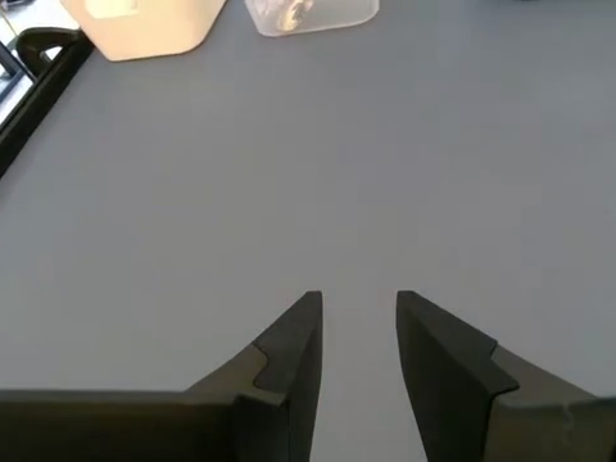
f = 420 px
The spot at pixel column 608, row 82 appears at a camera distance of twenty-eight centimetres.
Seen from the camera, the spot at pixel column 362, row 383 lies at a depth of twenty centimetres.
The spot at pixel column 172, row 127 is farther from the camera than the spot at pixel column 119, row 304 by ten centimetres.
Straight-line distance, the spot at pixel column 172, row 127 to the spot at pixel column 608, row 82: thirty-three centimetres.
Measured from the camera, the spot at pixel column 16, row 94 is two hundred forty-four centimetres away.
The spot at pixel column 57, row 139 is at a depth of thirty-nine centimetres.
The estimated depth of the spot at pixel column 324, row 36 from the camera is thirty-nine centimetres.
